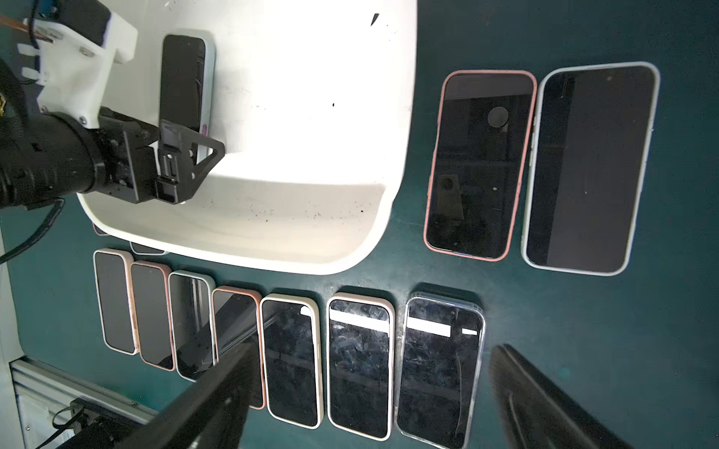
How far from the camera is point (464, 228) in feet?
0.776

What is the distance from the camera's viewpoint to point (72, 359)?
1.536 feet

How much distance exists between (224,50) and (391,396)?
0.413 m

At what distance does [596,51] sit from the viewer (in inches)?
7.76

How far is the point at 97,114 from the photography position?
202mm

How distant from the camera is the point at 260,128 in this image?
0.291 meters

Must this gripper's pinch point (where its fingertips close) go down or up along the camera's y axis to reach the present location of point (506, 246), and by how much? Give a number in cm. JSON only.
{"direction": "up", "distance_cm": 2.7}

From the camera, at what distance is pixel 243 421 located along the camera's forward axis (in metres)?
0.084

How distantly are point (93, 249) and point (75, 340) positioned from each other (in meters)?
0.183

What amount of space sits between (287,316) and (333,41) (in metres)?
0.287

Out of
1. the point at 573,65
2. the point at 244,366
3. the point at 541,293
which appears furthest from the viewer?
the point at 541,293

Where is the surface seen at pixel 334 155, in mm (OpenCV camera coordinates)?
(-34, -64, 270)

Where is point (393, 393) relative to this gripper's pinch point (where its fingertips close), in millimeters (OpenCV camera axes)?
(30, 131, 185)

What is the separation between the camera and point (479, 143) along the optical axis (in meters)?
0.224

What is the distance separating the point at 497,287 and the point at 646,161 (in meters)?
0.146

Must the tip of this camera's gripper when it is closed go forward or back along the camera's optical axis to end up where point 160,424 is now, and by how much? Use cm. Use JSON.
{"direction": "back", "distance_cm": 4.1}

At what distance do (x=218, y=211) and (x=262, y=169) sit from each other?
7.4 cm

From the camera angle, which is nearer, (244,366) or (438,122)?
(244,366)

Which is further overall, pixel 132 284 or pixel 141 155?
pixel 132 284

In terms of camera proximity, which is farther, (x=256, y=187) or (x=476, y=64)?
(x=256, y=187)

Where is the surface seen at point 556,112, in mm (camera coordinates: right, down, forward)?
(157, -82, 208)

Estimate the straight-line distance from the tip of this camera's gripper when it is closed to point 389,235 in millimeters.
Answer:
173

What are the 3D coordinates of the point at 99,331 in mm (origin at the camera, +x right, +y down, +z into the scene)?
(-458, 180, 432)

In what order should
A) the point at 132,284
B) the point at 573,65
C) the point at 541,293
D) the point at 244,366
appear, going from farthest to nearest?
the point at 132,284 → the point at 541,293 → the point at 573,65 → the point at 244,366

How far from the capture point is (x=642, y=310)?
210mm

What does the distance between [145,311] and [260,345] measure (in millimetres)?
209

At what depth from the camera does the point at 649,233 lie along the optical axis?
20.2 centimetres
